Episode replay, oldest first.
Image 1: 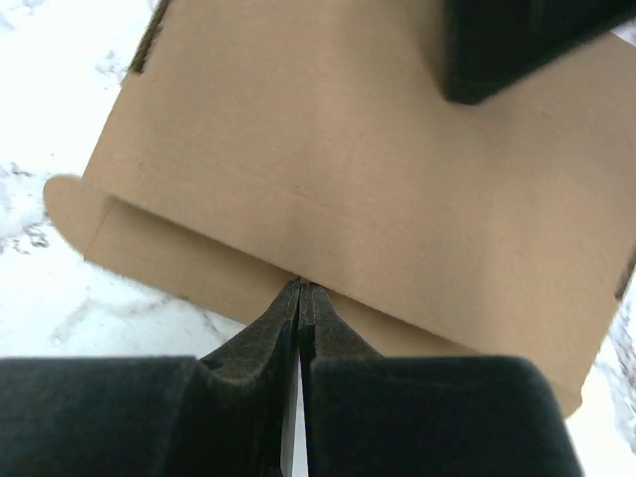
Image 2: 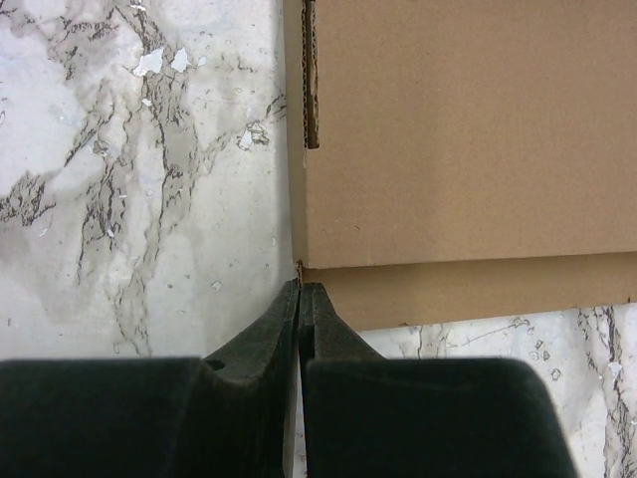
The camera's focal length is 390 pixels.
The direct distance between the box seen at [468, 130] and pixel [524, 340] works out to 110 mm.
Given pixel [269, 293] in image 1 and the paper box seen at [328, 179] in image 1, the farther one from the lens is pixel [269, 293] in image 1.
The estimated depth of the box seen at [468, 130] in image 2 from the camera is 142 mm.
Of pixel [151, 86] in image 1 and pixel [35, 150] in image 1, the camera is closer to pixel [151, 86] in image 1.
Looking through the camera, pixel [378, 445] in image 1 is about 30 mm away.
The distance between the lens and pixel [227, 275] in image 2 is 156 mm.
